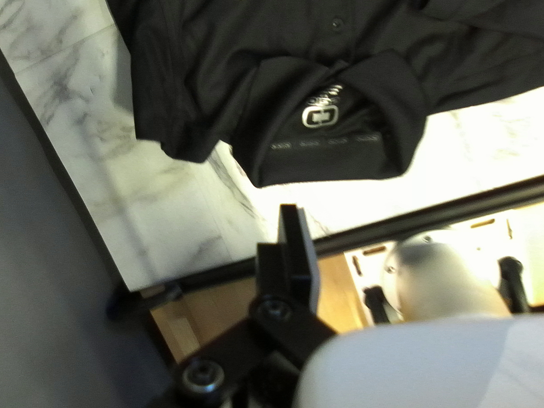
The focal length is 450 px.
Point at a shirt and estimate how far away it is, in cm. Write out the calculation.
Pixel: (301, 73)
Endpoints: (132, 87), (537, 87)
Size in the image = 537 - 132 = 405 px
Actual size: about 39.2 cm
Distance from the camera = focal length * actual size / size in the image = 450 * 39.2 / 405 = 43.6 cm
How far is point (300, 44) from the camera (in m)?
0.457
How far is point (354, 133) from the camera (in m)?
0.474
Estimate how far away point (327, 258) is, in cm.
54.7
